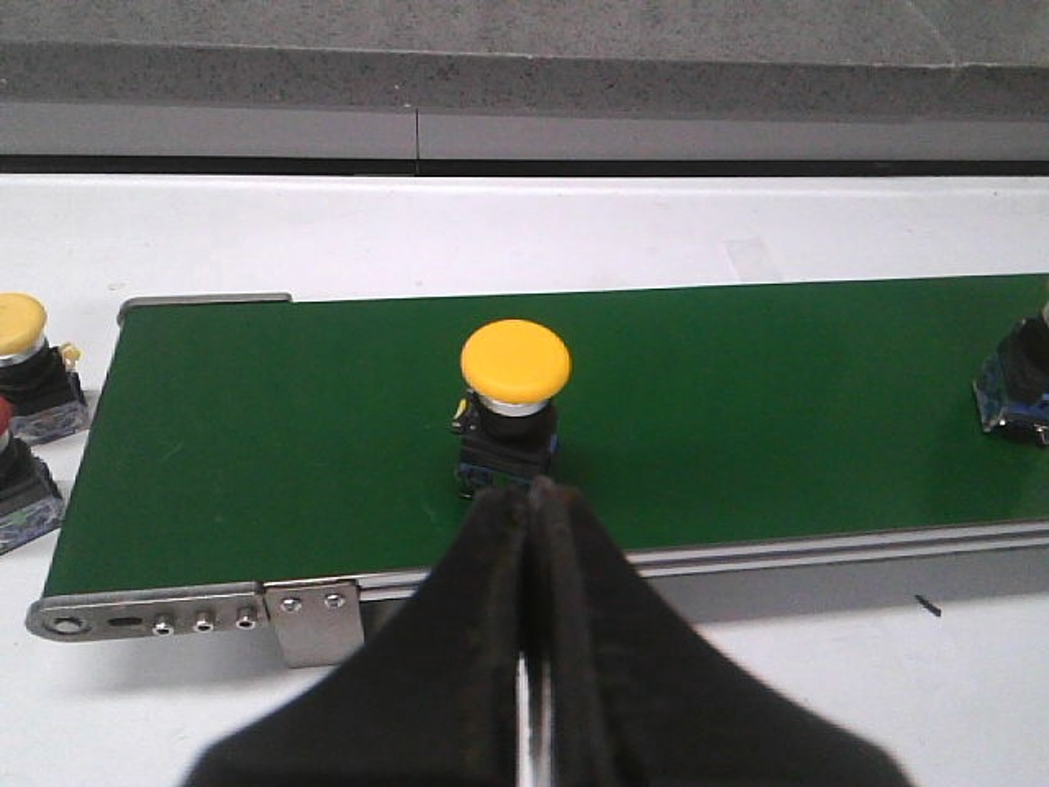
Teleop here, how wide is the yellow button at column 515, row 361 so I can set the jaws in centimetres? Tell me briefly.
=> About 3.8 cm across.
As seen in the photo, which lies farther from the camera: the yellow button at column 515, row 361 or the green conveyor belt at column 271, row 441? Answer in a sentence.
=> It would be the green conveyor belt.
